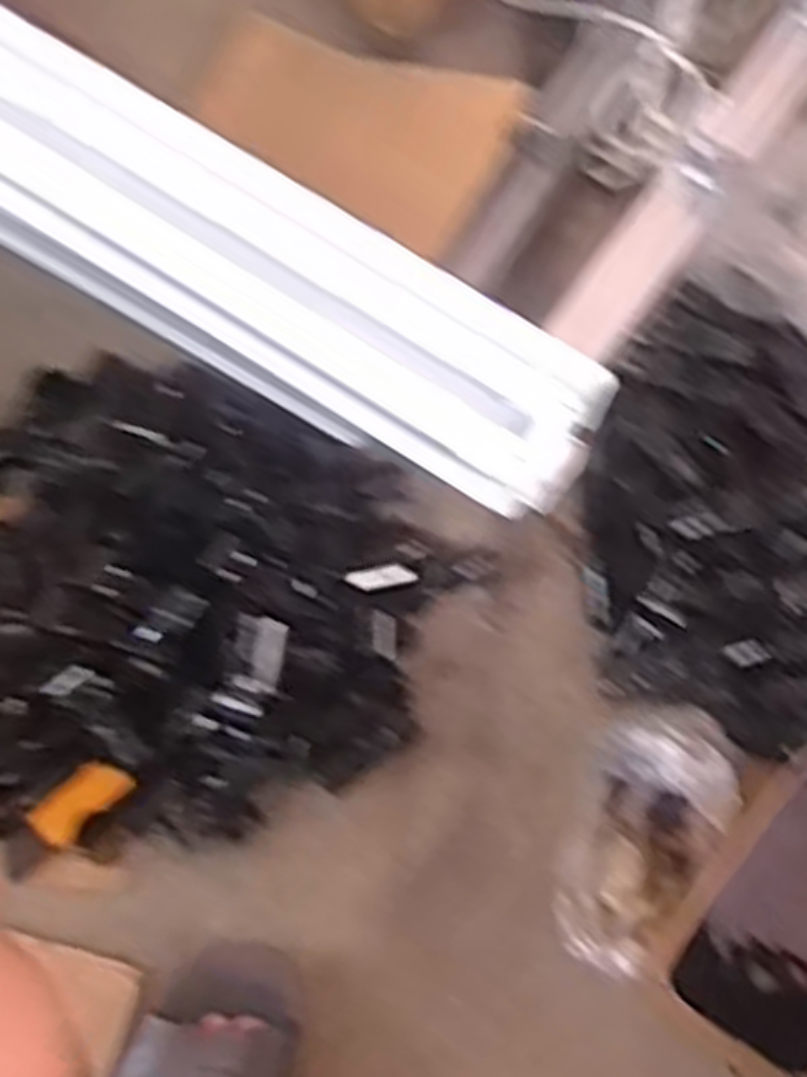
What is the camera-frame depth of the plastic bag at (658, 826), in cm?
85.7
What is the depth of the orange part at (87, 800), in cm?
87.2
